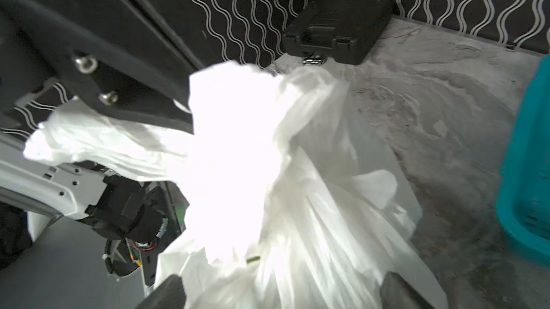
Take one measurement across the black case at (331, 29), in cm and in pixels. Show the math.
Actual size ≈ 25.9 cm
Endpoints: (286, 29), (385, 29)
Size in the image = 385 - 286 = 99 px
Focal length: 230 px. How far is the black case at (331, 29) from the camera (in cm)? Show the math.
Distance = focal length · actual size / size in the image = 230 · 25.9 / 99 = 60.2 cm
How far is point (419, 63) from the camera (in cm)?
50.6
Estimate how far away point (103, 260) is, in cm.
47.3
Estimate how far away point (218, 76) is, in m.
0.067
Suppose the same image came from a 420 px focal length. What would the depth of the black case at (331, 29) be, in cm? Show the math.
Distance = focal length · actual size / size in the image = 420 · 25.9 / 99 = 109.9 cm
